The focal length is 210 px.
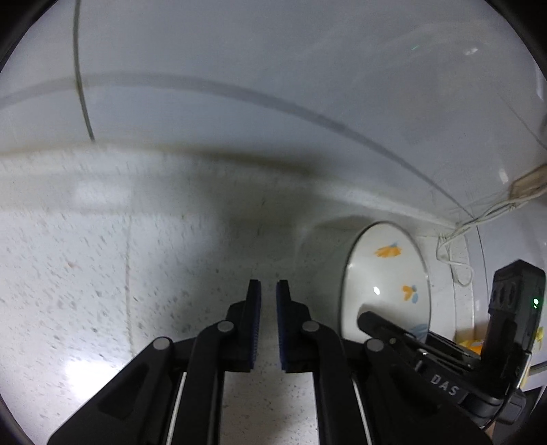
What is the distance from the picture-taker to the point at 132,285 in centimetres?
11.6

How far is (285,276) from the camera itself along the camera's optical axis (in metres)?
0.169

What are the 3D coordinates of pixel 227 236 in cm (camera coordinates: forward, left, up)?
(15.8, 3.3, -0.6)

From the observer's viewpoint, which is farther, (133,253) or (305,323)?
(133,253)

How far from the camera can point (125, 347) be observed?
0.099m

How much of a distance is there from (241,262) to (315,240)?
7.5cm

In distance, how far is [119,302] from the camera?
0.108m

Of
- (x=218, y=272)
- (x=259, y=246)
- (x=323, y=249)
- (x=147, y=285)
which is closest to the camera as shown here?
(x=147, y=285)

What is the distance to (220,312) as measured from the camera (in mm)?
138

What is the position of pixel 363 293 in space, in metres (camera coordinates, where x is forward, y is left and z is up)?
(0.193, -0.096, -0.066)

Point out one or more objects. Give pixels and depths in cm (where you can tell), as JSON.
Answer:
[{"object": "bowl", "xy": [384, 283]}, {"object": "white cable", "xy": [461, 229]}, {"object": "bare counter", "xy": [102, 273], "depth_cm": 10.8}]

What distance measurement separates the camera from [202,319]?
13.0 cm

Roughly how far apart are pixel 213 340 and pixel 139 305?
3.39 inches

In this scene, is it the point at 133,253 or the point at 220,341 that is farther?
the point at 133,253

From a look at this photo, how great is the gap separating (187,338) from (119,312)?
5.1 cm

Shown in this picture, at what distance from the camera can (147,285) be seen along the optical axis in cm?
12.1

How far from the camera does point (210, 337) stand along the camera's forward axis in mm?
65
